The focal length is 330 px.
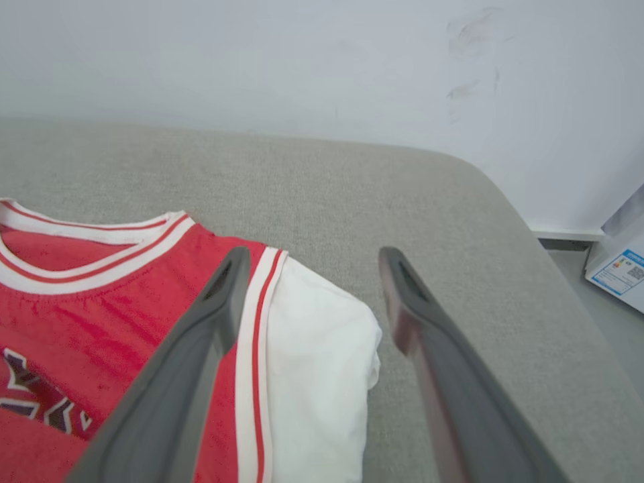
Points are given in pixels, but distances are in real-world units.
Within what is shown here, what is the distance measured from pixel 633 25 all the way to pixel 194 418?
77.0 cm

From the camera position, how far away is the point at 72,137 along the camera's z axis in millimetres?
333

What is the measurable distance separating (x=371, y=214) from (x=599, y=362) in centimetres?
21.7

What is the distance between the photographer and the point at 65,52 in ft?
1.491

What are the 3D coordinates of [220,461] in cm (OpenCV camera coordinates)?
(-5.1, 11.0, 16.0)

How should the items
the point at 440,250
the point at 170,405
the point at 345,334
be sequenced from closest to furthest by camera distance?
the point at 170,405 → the point at 345,334 → the point at 440,250

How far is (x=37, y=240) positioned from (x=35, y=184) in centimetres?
8.3

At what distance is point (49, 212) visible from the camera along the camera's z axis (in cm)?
25.0

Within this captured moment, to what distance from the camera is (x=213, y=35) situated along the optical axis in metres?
0.461

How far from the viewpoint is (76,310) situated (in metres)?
0.192

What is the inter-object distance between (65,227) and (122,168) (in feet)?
0.289

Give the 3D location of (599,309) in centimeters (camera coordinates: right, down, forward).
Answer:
(63.6, 15.6, 75.7)

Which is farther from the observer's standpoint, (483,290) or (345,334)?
(483,290)

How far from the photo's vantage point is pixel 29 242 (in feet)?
0.722

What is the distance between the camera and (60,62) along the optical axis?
1.517 ft

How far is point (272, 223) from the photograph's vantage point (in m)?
0.282

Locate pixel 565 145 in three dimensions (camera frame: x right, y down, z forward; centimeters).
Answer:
(48.0, -18.9, 65.0)

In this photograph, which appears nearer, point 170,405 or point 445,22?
point 170,405

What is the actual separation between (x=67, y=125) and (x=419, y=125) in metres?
0.529

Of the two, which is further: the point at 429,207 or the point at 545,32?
the point at 545,32

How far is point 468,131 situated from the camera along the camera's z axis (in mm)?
610

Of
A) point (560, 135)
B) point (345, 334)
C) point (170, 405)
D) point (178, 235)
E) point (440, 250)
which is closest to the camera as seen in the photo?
point (170, 405)

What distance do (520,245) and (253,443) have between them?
12.09 inches
